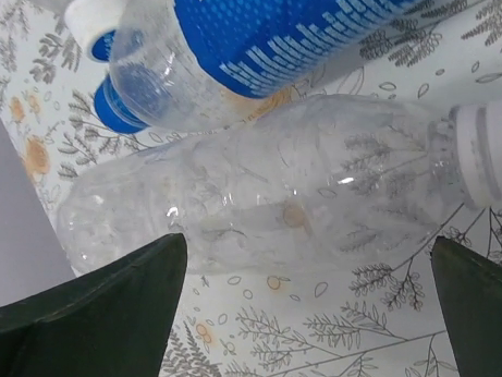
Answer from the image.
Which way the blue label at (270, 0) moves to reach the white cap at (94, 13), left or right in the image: left.
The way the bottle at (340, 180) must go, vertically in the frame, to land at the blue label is up.
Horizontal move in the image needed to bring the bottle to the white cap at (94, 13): left.
